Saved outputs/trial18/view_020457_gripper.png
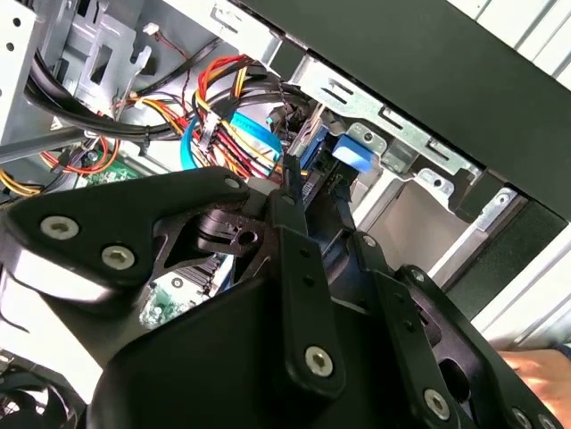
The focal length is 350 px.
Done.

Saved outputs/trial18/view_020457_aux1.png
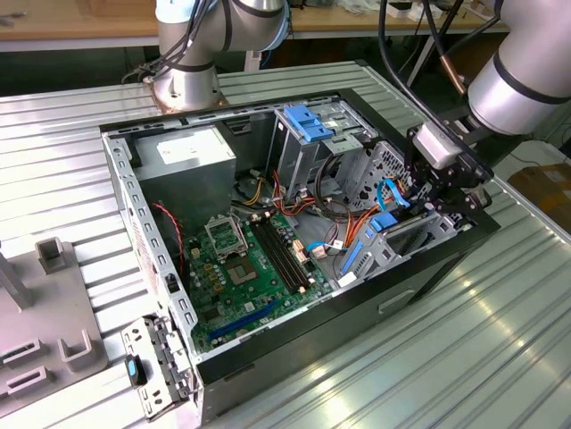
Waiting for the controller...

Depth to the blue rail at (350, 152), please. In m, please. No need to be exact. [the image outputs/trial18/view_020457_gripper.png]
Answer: 0.15
